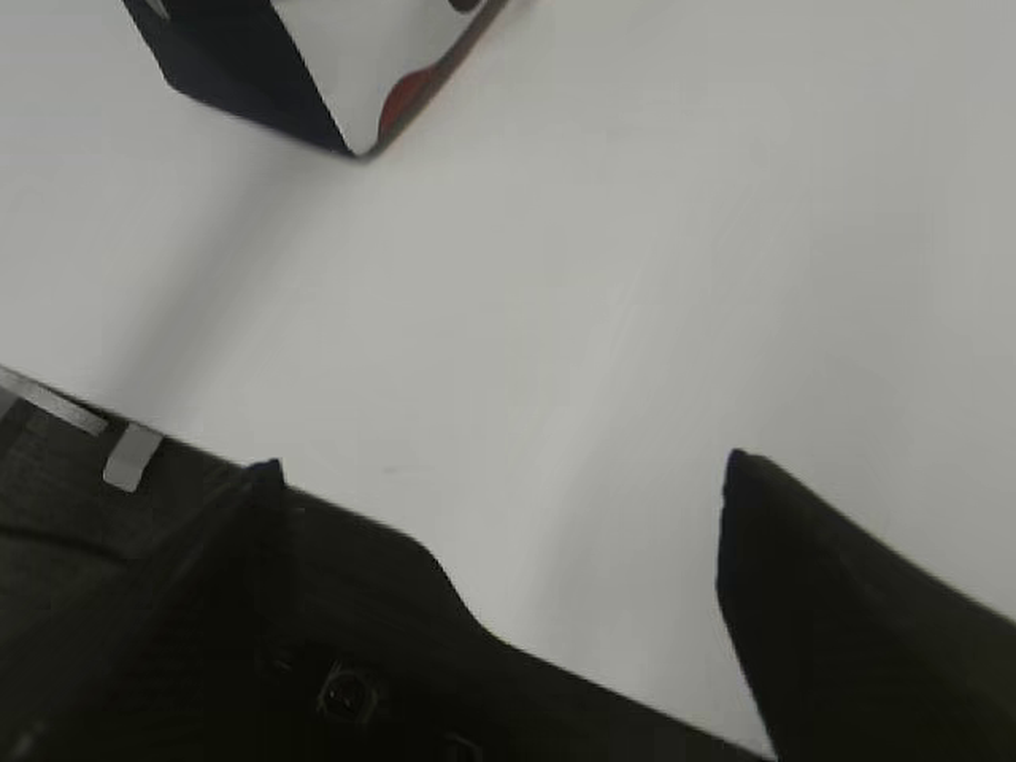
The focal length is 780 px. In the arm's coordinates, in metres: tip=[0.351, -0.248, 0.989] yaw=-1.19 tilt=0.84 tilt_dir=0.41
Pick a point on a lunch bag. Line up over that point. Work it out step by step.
Lunch bag: at (318, 72)
Spot straight below the gripper: (511, 624)
Error right in the picture ≈ -0.089 m
Error up in the picture ≈ 0.251 m
Picture right, in the arm's axes = (cos(yaw), sin(yaw)) = (cos(-1.19), sin(-1.19)) = (0.372, -0.928)
Picture up, in the arm's axes = (-sin(yaw), cos(yaw)) = (0.928, 0.372)
Move = error right × picture right + error up × picture up = -0.089 × (0.372, -0.928) + 0.251 × (0.928, 0.372) = (0.200, 0.176) m
New position = tip + move = (0.351, -0.248) + (0.200, 0.176) = (0.551, -0.072) m
Distance to move = √(0.200² + 0.176²) = 0.266 m
Already lined up (within 0.02 m)? 0.266 ≥ 0.02, so no
